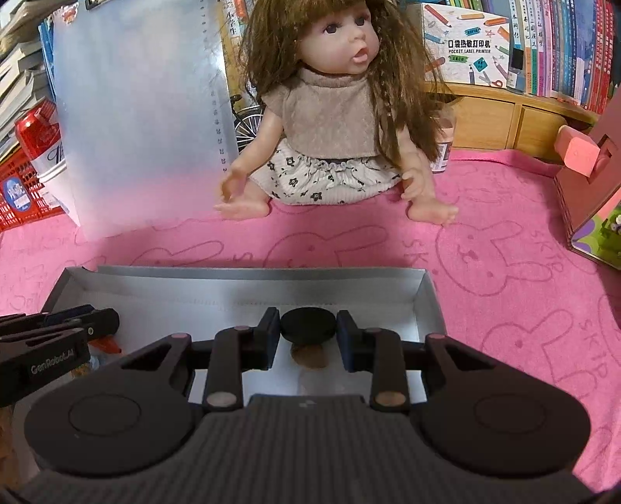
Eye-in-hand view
Input: 10 centimetres: is the spot at pixel (381, 354) farther than that from the camera?
Output: No
Input: Tell me the distance between the spot at pixel (89, 418) and the spot at pixel (173, 311). I need it in cm.
Output: About 16.6 centimetres apart.
Input: What's farther from the viewpoint: the spot at pixel (89, 418) or the spot at pixel (340, 259)?
Output: The spot at pixel (340, 259) is the more distant one.
Input: For my depth test, please say which of the spot at pixel (173, 311) and the spot at pixel (451, 179) is the farther object.
Output: The spot at pixel (451, 179), I'd say.
Input: Estimate the camera's range to the spot at pixel (360, 318). I need it in cm.
Output: Close to 17.9 centimetres.
Input: Where along the depth axis is the spot at pixel (504, 239), counting from the camera? I need it in cm.
Output: Somewhere near 21.9 centimetres.
